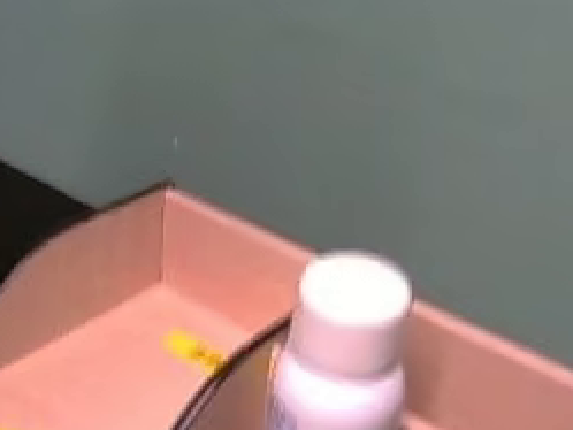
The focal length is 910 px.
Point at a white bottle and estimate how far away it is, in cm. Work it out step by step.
Pixel: (337, 398)
Opposite edges: (272, 395), (399, 418)
Apparent span = sqrt((399 - 272)^2 + (418 - 395)^2) = 129 px
Real span ≈ 4.1 cm
Distance from the camera = focal length * real span / apparent span = 910 * 4.1 / 129 = 28.9 cm
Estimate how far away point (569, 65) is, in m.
0.438
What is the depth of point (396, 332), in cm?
27.3
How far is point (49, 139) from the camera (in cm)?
72.4
